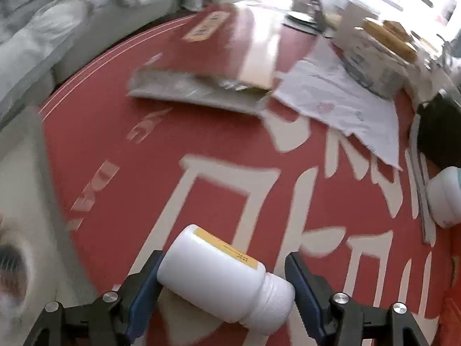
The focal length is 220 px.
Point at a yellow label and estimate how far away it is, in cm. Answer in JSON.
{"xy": [217, 243], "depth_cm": 9.8}
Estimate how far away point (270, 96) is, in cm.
19.8
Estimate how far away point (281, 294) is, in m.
0.09
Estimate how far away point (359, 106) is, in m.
0.21
